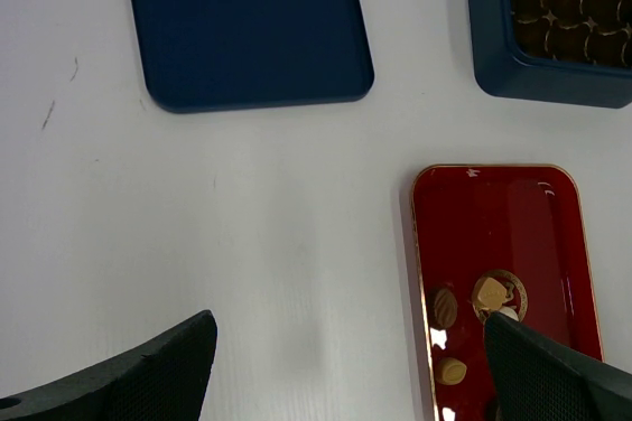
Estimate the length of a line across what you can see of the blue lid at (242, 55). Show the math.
True span ≈ 18.6 cm
Edges: (141, 55), (370, 55)
Span in pixels = 370 - 141 = 229 px
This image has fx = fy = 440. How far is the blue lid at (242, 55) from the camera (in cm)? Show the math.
Distance from the camera = focal length * true span / span in pixels = 440 * 18.6 / 229 = 35.7 cm
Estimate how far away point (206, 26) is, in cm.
35.5
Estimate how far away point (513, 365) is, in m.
0.124
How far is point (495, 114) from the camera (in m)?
0.415
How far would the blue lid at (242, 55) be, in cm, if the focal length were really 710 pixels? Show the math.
Distance from the camera = focal length * true span / span in pixels = 710 * 18.6 / 229 = 57.7 cm
